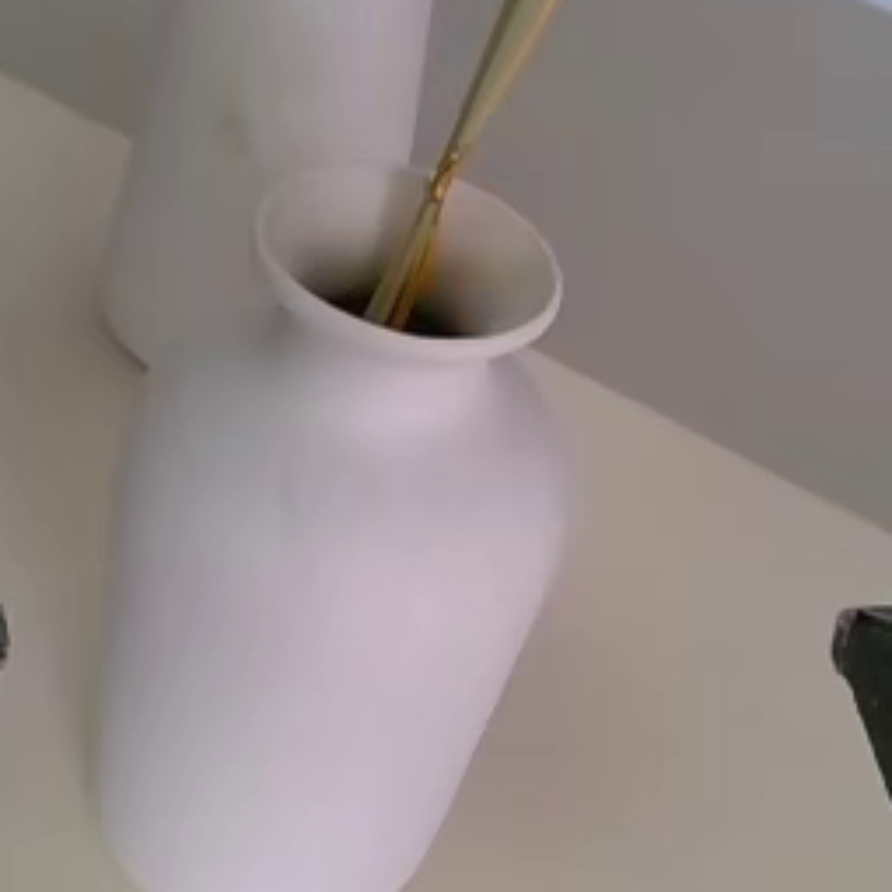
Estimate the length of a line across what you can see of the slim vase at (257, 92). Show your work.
True size ≈ 7.0 cm
Edges: (152, 68), (411, 128)
Size in the image = √((411 - 152)² + (128 - 68)²) = 266 px
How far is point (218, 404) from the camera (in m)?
0.219
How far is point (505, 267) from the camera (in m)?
0.223
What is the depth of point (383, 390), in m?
0.205
